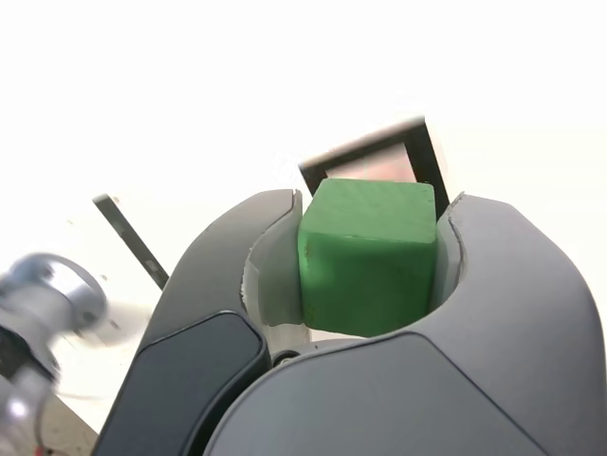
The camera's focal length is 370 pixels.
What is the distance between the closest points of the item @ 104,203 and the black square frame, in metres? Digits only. 0.172
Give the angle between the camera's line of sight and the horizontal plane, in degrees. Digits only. 58
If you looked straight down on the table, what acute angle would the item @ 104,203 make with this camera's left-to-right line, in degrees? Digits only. 64
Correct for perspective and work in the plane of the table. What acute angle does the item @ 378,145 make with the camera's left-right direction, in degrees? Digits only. 24
